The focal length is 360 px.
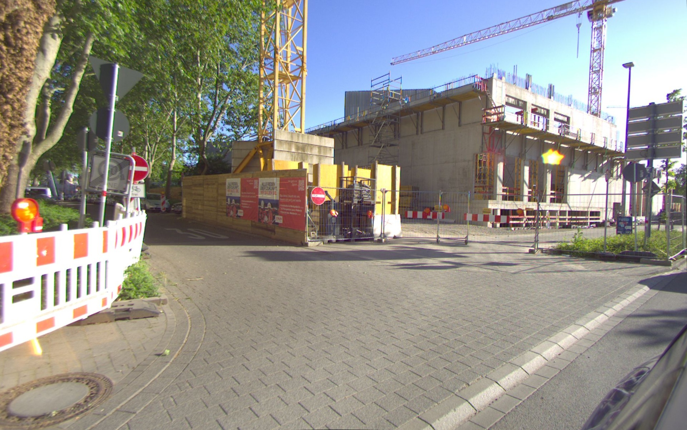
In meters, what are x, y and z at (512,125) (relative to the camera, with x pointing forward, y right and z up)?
(27.17, 13.25, 6.28)

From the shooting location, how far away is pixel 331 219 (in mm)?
12882

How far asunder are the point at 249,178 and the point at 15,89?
10373mm

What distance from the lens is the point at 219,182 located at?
17684mm

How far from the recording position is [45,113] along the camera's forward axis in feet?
49.9

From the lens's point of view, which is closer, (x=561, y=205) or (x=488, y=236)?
(x=488, y=236)

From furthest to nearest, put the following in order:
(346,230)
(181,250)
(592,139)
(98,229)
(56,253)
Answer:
(592,139) → (346,230) → (181,250) → (98,229) → (56,253)

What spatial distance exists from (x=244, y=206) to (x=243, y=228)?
917 mm

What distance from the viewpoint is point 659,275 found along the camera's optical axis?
862cm

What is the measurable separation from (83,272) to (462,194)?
1115 inches

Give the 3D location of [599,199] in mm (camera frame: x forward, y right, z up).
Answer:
(38847, 28533, 1200)

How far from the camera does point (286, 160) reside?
1520cm

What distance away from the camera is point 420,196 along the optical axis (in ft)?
109

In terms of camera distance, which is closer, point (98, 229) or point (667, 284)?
point (98, 229)

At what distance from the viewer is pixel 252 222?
14.9m

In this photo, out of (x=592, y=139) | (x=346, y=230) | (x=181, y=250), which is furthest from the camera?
(x=592, y=139)

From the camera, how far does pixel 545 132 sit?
2969 cm

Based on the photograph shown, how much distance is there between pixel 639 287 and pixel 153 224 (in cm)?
1728

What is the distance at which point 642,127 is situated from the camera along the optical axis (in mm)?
14935

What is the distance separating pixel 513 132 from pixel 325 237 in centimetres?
2297

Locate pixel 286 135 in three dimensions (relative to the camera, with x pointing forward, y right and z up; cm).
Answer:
(1821, -268, 371)

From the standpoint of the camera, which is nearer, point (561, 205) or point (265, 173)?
point (265, 173)

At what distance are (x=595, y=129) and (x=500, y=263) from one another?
124 feet
